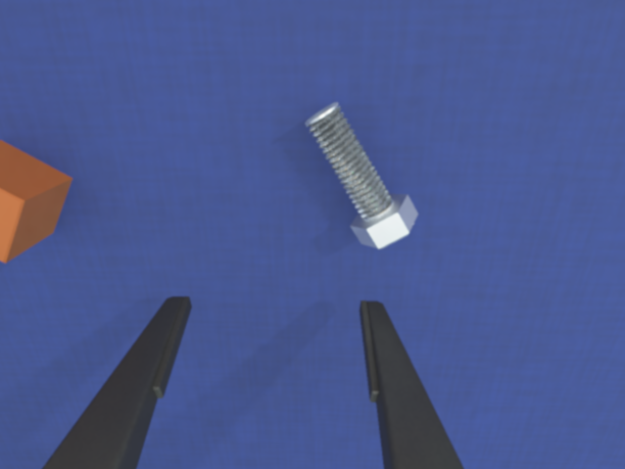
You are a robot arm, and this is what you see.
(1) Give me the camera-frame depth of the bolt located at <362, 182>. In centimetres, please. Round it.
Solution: around 12 centimetres
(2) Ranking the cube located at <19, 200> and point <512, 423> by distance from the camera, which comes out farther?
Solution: point <512, 423>
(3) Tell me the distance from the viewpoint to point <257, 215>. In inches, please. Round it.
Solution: around 6 inches
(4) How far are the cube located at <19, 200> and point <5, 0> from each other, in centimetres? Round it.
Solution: around 6 centimetres
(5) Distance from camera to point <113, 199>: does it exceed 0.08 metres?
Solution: yes
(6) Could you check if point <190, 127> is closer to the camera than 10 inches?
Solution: yes
